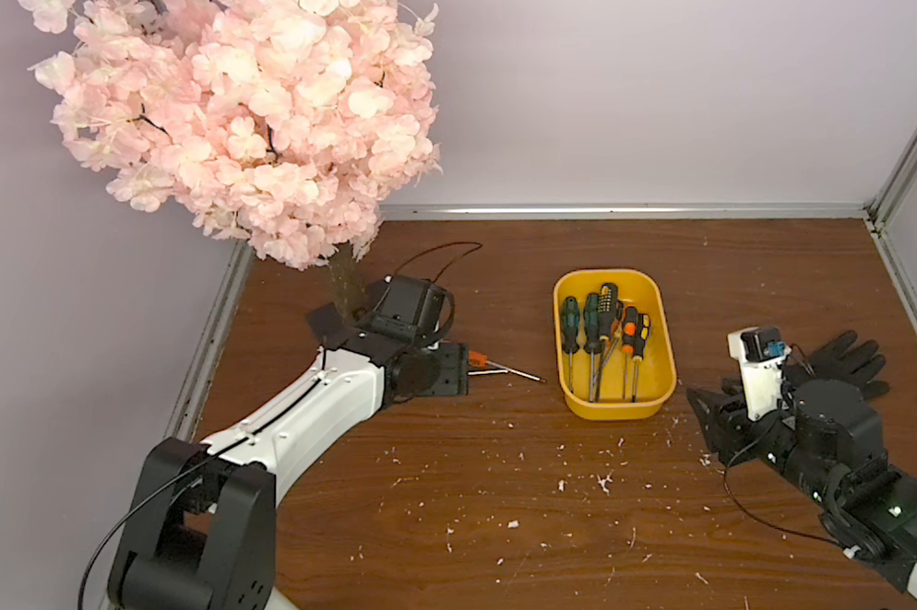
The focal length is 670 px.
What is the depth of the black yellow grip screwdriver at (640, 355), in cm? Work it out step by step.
Physical span ≈ 13.9 cm
Opposite edges: (637, 400), (644, 310)
Span in the image = √((644 − 637)² + (400 − 310)²) = 90 px
Distance from the camera = focal length × physical span ÷ span in the image = 670 × 13.9 ÷ 90 = 103.5 cm
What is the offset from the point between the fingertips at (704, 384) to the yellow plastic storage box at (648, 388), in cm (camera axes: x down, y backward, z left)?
4.1, -20.9, 2.8
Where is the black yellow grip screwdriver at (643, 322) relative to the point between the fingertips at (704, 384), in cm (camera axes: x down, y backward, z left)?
-5.4, -25.5, 2.6
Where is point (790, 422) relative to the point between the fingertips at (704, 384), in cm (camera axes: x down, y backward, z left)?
1.8, 11.5, -5.5
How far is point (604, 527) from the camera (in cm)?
86.8
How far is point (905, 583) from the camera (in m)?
0.547
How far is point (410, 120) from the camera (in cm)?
66.1
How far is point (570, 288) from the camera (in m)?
1.053
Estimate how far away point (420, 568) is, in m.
0.844
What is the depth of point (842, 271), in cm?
115.9
